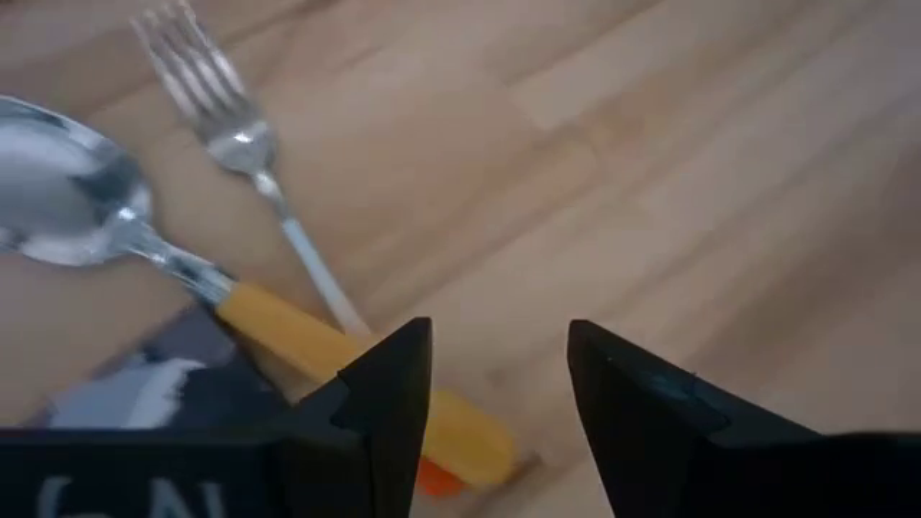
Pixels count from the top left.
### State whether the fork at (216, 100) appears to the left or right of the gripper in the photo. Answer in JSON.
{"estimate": "left"}

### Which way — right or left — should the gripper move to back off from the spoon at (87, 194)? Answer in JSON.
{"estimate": "right"}

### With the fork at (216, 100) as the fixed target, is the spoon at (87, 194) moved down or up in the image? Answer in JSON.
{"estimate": "up"}

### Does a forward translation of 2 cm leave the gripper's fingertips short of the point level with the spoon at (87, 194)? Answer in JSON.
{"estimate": true}

